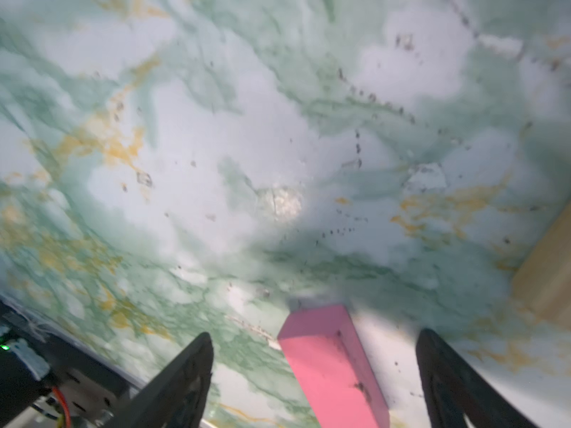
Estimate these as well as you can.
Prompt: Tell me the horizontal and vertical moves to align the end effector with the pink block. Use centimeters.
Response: 0.4 centimeters to the right; 0.2 centimeters up

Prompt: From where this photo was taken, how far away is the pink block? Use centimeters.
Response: 9.3 centimeters

